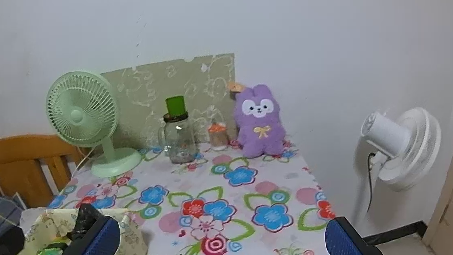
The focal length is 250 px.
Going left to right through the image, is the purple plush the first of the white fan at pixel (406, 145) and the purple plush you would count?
yes
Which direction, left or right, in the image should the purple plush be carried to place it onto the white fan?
right
